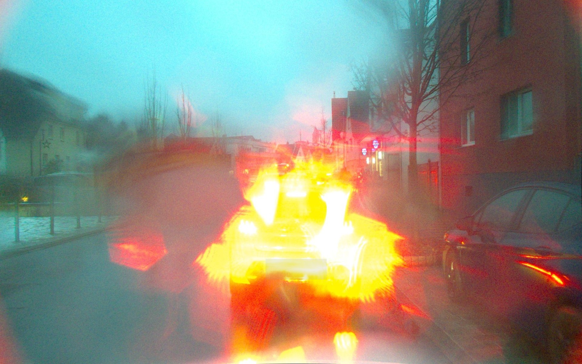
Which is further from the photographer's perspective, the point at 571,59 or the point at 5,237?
the point at 5,237

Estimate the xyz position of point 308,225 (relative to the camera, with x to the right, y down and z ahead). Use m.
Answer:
(0.16, 0.53, 5.93)

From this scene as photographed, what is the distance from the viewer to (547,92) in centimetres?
1122

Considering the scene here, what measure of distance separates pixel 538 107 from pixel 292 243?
8476mm

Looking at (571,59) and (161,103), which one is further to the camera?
(161,103)

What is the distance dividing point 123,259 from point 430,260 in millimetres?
5582

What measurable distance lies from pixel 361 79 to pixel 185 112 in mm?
22700

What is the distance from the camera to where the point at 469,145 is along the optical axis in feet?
53.5

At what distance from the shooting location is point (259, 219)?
6.02 m

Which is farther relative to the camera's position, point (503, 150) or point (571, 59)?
point (503, 150)

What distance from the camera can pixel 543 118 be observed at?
11432mm

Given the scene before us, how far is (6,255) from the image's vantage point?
913 cm

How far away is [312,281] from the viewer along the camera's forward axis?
19.1ft

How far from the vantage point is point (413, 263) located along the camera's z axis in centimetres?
845

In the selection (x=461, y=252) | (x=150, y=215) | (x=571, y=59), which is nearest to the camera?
(x=461, y=252)

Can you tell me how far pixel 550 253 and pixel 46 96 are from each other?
5601 centimetres

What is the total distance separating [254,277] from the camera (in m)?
5.85

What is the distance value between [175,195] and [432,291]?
62.6ft

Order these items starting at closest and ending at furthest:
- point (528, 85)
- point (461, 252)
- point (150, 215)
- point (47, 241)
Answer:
1. point (461, 252)
2. point (47, 241)
3. point (528, 85)
4. point (150, 215)

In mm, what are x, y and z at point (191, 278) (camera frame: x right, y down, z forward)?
(-1610, 1459, 7584)

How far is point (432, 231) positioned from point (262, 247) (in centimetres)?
800

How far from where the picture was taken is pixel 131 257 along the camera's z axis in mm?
9367

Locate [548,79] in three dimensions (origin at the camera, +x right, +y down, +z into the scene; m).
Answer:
(5.78, -2.18, 11.20)
